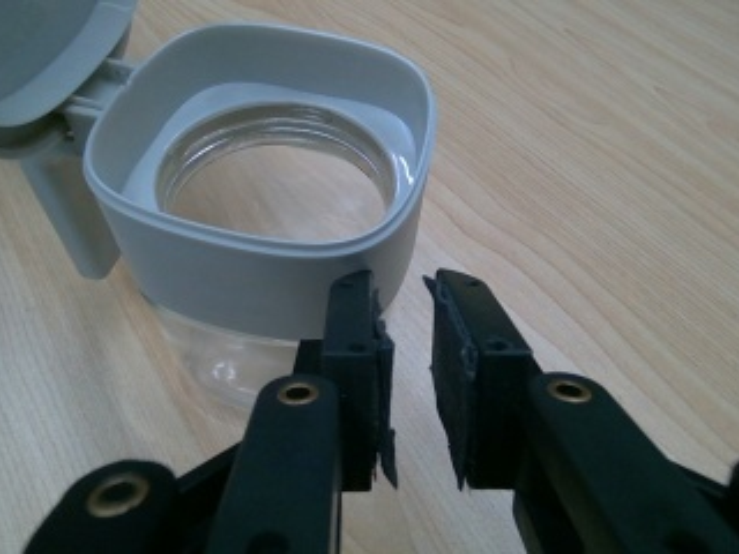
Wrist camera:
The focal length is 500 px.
> Okay, the spot at x=626, y=248 versus the spot at x=167, y=435: which one's closer to the camera?
spot at x=167, y=435
> What is the depth value of the spot at x=303, y=68? (in inches) Digits only.
5.9
> Between the spot at x=661, y=160 and the spot at x=465, y=266, what's closest to the camera?
spot at x=465, y=266
> What distance is the spot at x=250, y=225 from the camera at? (in inches) Digits only.
9.2
> Kindly provide the distance between the spot at x=250, y=225 and the spot at x=626, y=248. (in inches) Digits only.
7.1
